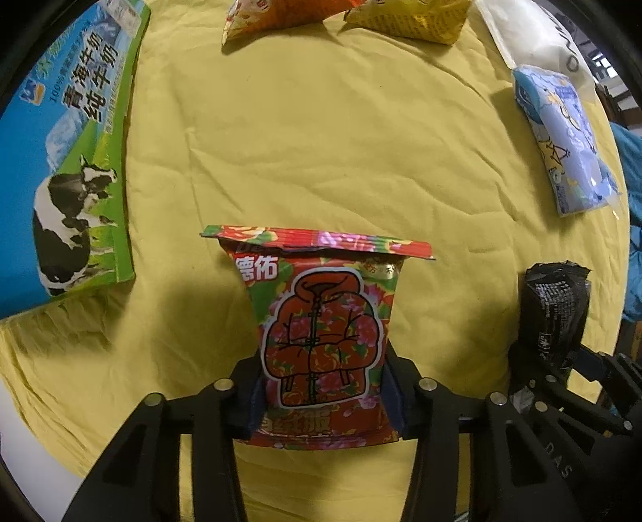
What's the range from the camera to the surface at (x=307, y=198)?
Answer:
roughly 10.9 cm
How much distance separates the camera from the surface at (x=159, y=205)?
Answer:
roughly 10.8 cm
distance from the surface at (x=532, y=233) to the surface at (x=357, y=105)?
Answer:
roughly 12.0 cm
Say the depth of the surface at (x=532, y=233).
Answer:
roughly 10.3 cm
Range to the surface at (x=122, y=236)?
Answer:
roughly 10.4 cm
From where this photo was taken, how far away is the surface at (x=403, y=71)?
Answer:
roughly 9.8 cm
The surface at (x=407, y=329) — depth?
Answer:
roughly 11.0 cm
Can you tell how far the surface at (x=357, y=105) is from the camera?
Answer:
roughly 10.3 cm
